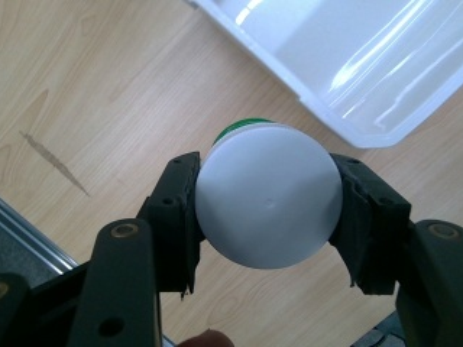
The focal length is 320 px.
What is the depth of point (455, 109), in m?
0.270
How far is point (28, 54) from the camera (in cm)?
29.3
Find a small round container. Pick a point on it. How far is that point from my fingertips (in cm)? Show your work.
Where the fingertips would meet: at (258, 194), depth: about 11.4 cm
Small round container: at (268, 204), depth: about 8.9 cm
Ahead = object depth - fingertip depth = 8.9 - 11.4 = -2.5 cm
Right of the fingertips: about 0.1 cm
Down from the fingertips: about 0.1 cm
Total distance = sqrt(ahead^2 + right^2 + down^2) = sqrt((-2.5)^2 + 0.1^2 + 0.1^2) = 2.5 cm
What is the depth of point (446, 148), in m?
0.277
